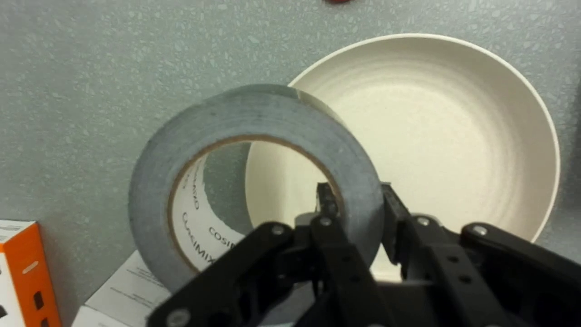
more remote of the surface at (243, 230) and the surface at (509, 230): the surface at (243, 230)
the cream plate at (435, 141) z distance from camera: 29.7 cm
camera range to the surface at (448, 108): 28.6 cm
distance camera to the surface at (297, 169): 31.4 cm
the surface at (228, 205) depth (from camera): 34.3 cm
larger camera distance the surface at (280, 98) or the surface at (366, 284): the surface at (280, 98)
the surface at (243, 230) distance from the cream plate at (435, 141): 20.8 cm
Euclidean the surface at (448, 108)–the surface at (297, 169): 14.1 cm
